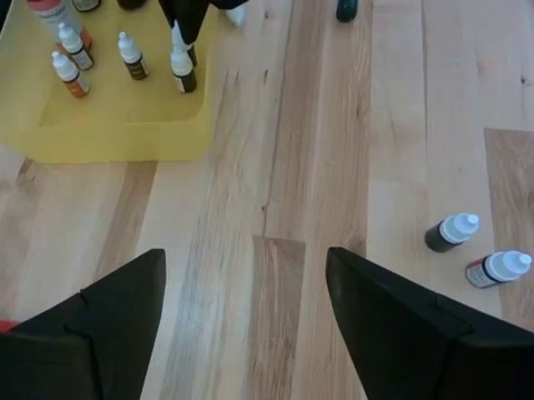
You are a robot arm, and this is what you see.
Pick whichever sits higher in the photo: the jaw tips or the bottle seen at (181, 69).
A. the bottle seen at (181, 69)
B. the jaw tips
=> A.
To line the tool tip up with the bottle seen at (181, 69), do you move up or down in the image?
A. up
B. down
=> A.
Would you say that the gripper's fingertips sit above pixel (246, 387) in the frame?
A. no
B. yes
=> B.
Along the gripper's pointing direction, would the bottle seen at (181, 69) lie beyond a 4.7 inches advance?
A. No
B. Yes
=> B.
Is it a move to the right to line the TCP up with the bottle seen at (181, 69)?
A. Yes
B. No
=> B.
